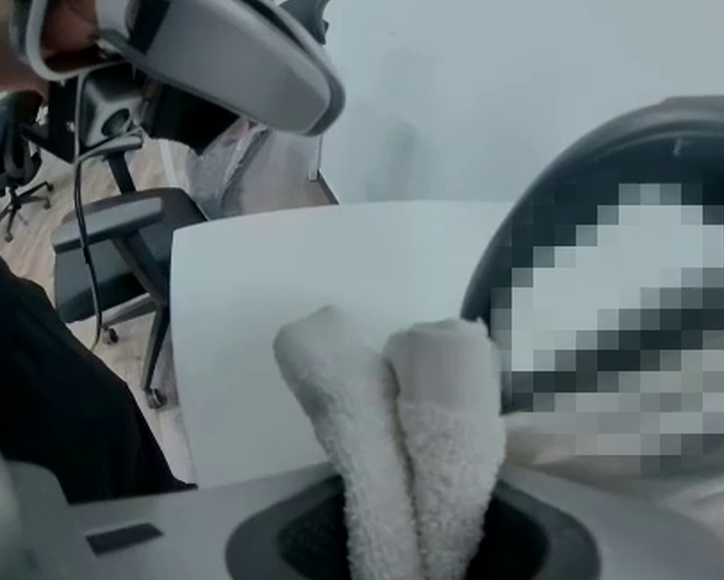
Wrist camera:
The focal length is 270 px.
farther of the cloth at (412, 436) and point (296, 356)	Point (296, 356).
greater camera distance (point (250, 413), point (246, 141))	Point (246, 141).
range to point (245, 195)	74.7 centimeters.
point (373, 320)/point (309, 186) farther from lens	Point (309, 186).
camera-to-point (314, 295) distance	22.3 centimeters.
